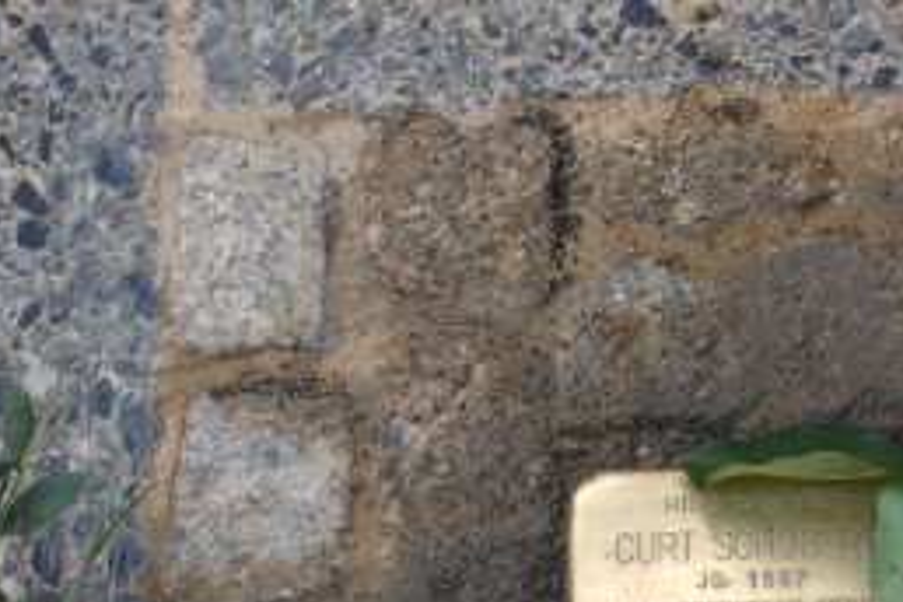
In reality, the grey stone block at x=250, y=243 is 4.2 centimeters wide.
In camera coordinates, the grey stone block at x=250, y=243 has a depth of 108.7 centimeters.
